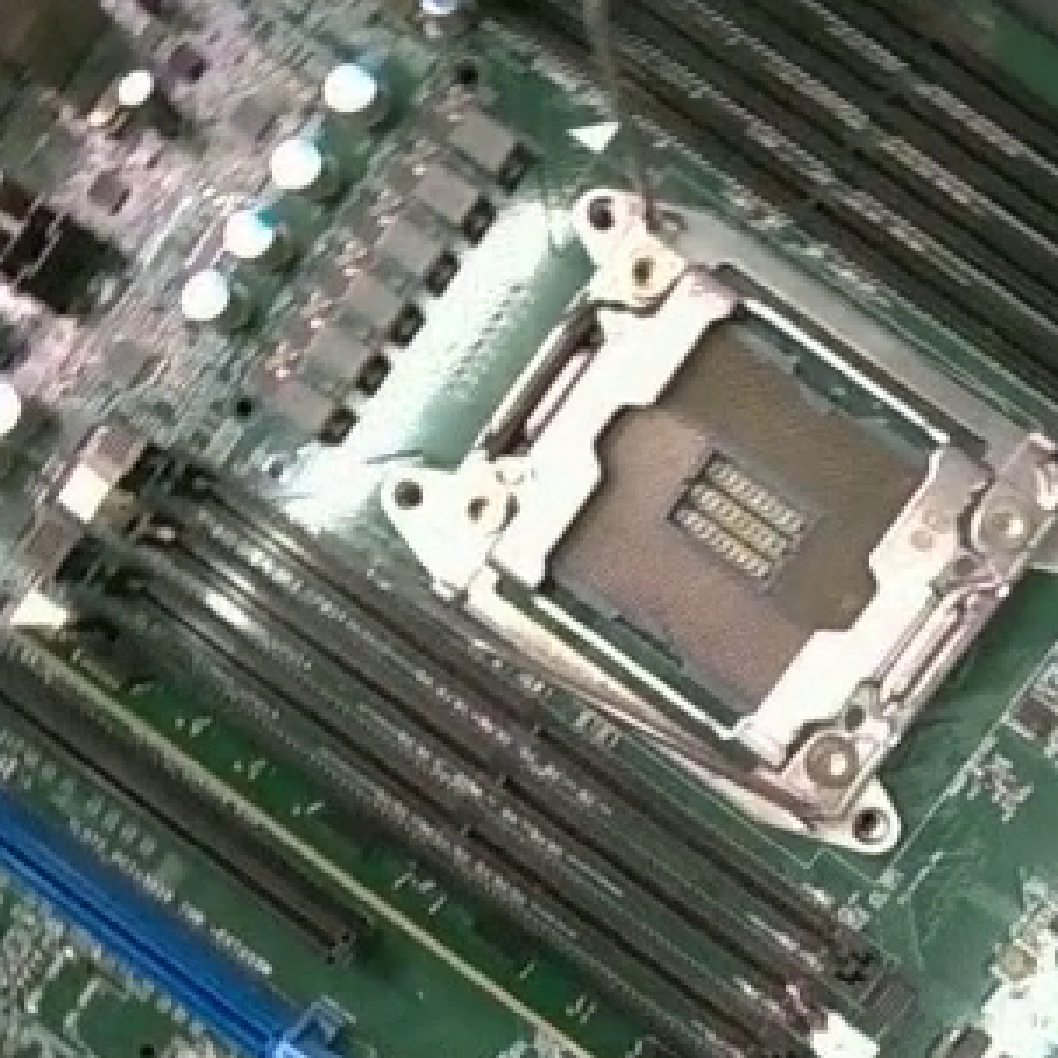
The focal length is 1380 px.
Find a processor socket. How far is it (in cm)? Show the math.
Pixel: (735, 511)
Endpoints: (529, 374), (953, 663)
Size in pixels = sqrt((953 - 529)^2 + (663 - 374)^2) = 513 px
Real size: about 8.2 cm
Distance from the camera = focal length * real size / size in pixels = 1380 * 8.2 / 513 = 22.1 cm
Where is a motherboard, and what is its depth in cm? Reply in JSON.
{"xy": [515, 556], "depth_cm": 22.4}
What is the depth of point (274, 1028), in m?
0.228
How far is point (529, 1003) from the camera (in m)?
0.233
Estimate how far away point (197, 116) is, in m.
0.232
